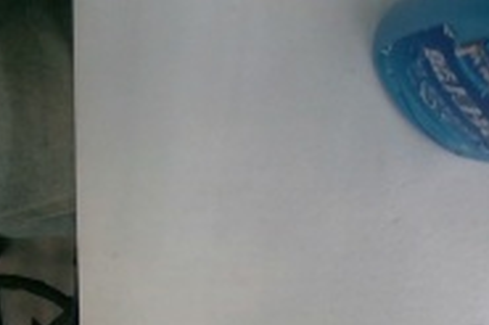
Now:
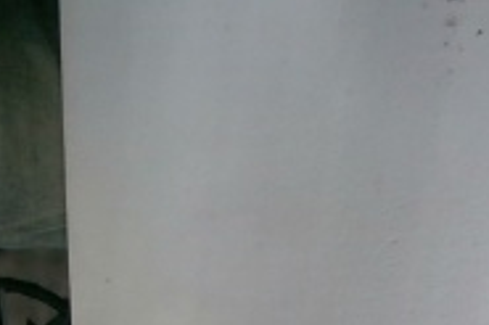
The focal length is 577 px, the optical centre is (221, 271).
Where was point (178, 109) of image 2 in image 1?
[186, 90]
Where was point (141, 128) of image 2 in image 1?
[150, 108]
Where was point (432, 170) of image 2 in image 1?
[432, 151]
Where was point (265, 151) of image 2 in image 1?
[270, 132]
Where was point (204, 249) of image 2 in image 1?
[210, 227]
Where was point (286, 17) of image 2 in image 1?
[291, 1]
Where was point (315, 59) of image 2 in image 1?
[319, 42]
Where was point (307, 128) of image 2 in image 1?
[311, 109]
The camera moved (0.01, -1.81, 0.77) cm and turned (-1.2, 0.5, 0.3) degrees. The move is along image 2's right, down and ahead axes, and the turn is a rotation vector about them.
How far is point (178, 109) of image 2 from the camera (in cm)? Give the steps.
Match in image 1: (186, 90)
Lens distortion: small
Corrected for the turn = (186, 90) rotated by (1.2, -0.5, -0.3) degrees = (180, 77)
Disparity in y = 77 − 109 = -32 px
Pixels from centre = 77 − 271 = -194 px
Depth = (focal length × move down − pixels from centre × move ahead) ÷ disparity = (577 × (-1.81) − (-194) × 0.77) ÷ (-32) = (-1044.37 − (-149.38)) ÷ (-32) = -894.99 ÷ (-32) = 28.0 cm
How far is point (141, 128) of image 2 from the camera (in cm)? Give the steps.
Match in image 1: (150, 108)
Lens distortion: small
Corrected for the turn = (150, 108) rotated by (1.2, -0.5, -0.3) degrees = (144, 95)
Disparity in y = 95 − 128 = -33 px
Pixels from centre = 95 − 271 = -176 px
Depth = (focal length × move down − pixels from centre × move ahead) ÷ disparity = (577 × (-1.81) − (-176) × 0.77) ÷ (-33) = (-1044.37 − (-135.52)) ÷ (-33) = -908.85 ÷ (-33) = 27.5 cm
